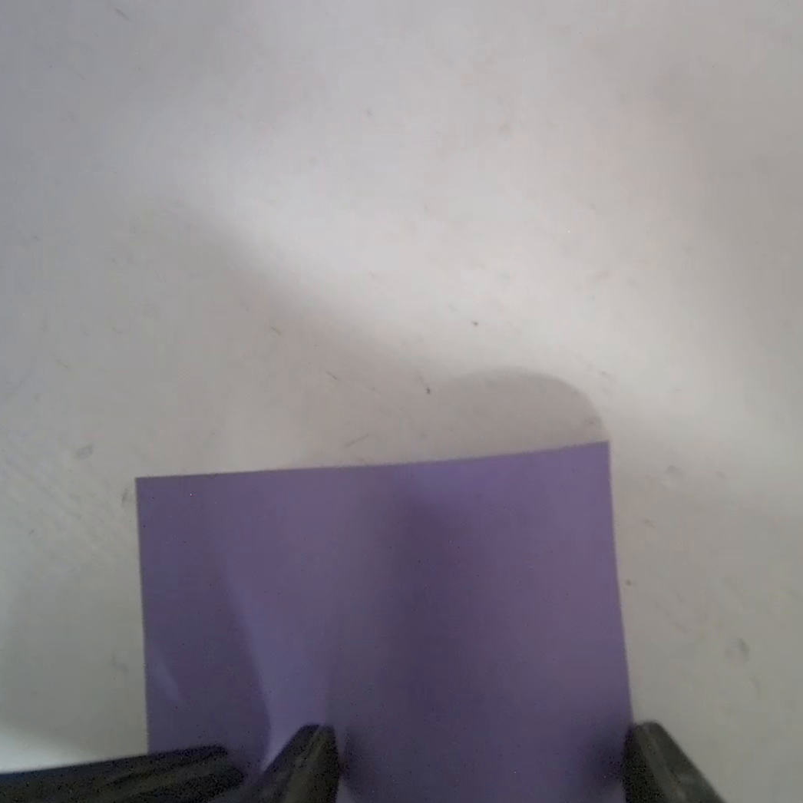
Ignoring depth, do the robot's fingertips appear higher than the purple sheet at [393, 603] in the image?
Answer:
no
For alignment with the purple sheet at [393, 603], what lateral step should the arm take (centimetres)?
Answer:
left 1.5 cm
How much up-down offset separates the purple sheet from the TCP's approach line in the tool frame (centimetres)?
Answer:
up 2.7 cm
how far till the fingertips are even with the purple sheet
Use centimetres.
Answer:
0.6 cm
